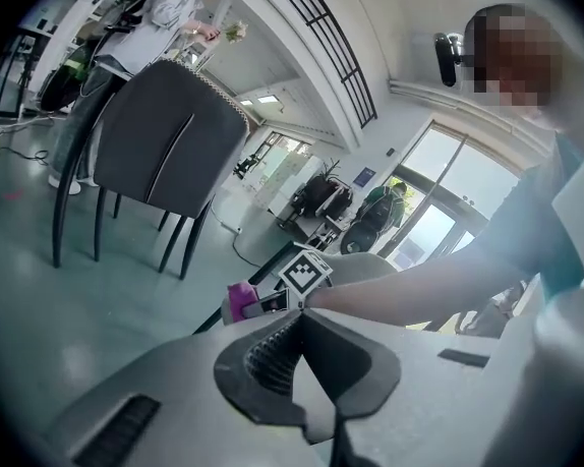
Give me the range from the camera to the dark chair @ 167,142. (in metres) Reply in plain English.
The range from the camera to the dark chair @ 167,142 is 0.304 metres.
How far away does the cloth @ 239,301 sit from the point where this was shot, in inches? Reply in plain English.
The z-distance from the camera to the cloth @ 239,301 is 11.5 inches.
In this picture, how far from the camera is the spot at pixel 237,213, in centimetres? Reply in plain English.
The spot at pixel 237,213 appears at a camera distance of 214.9 centimetres.
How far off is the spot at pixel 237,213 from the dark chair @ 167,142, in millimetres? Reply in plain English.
The dark chair @ 167,142 and the spot at pixel 237,213 are 1901 millimetres apart.
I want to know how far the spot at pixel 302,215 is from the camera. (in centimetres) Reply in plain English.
The spot at pixel 302,215 sits 310.4 centimetres from the camera.
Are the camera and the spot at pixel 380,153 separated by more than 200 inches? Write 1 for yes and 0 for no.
0
